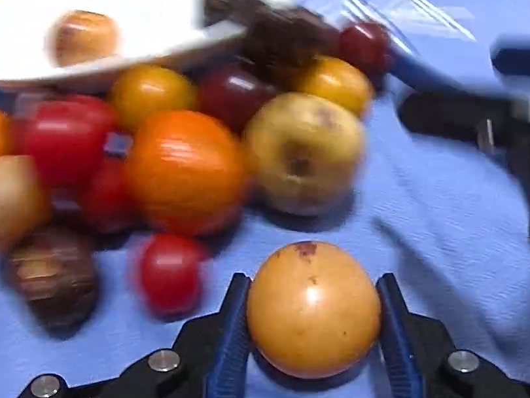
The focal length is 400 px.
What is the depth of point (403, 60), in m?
0.221
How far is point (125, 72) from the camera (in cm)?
16.8
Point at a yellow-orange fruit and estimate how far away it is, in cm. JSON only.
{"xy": [313, 310], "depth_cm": 10.1}
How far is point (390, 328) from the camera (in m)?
0.098
